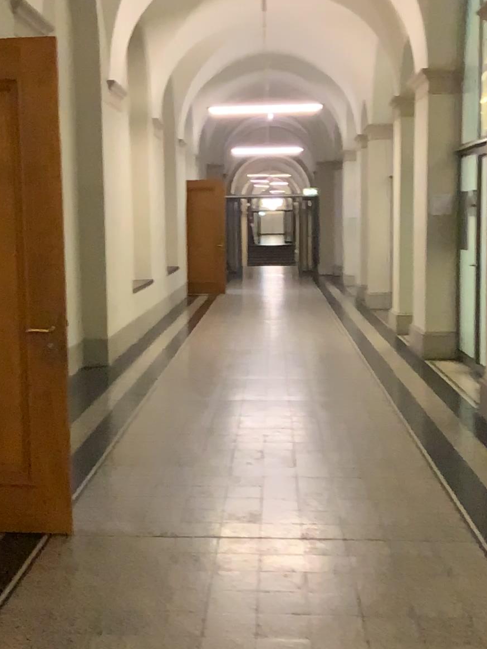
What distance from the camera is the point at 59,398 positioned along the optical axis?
4.24 m

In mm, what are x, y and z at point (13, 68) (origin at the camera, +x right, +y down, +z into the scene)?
(-1066, -1186, 4053)

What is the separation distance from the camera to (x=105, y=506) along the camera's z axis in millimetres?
4695

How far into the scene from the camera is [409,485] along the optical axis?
492 centimetres

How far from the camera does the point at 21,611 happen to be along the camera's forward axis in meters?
3.44

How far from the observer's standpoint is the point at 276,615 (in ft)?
11.2

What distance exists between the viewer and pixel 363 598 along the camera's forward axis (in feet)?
11.7

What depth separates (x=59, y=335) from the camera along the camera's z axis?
4.24 metres

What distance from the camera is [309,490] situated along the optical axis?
4896 mm

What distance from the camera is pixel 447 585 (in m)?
3.71
